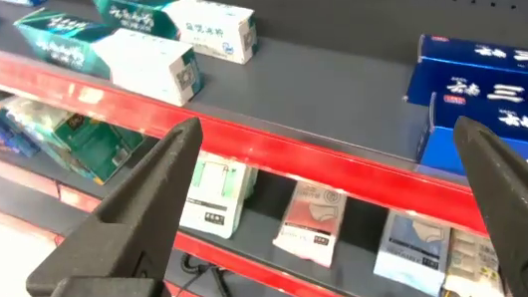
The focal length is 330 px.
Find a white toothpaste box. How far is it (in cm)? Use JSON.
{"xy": [415, 239], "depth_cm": 58.7}
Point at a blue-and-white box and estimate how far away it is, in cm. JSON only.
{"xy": [468, 70], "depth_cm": 26.4}
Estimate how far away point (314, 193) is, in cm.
66.9
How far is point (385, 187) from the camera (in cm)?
26.6
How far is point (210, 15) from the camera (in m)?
0.333
